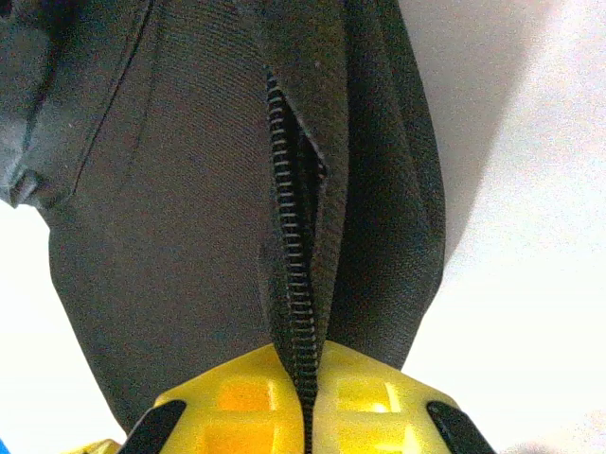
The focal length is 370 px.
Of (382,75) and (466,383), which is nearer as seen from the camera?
(382,75)

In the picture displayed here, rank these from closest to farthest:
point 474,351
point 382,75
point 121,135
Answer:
point 382,75 < point 474,351 < point 121,135

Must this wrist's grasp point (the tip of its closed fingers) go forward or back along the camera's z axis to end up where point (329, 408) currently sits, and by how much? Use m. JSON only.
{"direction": "back", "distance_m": 0.031}

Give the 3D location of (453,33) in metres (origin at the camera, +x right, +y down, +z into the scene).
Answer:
(0.039, -0.049, 0.094)

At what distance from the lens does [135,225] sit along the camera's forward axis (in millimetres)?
185

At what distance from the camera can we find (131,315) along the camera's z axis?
214 millimetres

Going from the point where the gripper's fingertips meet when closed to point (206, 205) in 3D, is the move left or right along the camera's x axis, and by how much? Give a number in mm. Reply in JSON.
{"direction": "left", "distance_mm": 41}

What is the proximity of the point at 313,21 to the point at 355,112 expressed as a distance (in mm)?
31

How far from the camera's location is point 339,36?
0.084 meters

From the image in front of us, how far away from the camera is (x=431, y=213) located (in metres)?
0.112

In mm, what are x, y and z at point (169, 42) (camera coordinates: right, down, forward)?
(-50, -70, 140)

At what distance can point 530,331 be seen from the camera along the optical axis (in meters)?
0.114

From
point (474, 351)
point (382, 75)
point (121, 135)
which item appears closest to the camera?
point (382, 75)

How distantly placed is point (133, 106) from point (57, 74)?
0.054m

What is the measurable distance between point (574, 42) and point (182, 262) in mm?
162

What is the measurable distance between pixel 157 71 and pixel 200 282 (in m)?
0.093

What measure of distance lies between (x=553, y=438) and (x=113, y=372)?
0.779ft

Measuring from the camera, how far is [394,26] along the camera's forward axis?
9.8 centimetres

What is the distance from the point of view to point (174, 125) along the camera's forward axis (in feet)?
0.499

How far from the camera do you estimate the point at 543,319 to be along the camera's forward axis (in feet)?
0.359

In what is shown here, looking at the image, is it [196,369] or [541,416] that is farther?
[196,369]

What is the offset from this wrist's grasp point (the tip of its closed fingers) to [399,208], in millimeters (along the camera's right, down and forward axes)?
(28, -39, 17)

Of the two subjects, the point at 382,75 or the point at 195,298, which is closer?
the point at 382,75

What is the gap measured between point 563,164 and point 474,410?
3.84 inches

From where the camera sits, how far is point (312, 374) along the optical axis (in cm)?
7.2

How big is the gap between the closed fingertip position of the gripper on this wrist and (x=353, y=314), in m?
0.037

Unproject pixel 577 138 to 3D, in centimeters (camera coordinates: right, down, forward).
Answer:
(6.5, -2.1, 8.7)
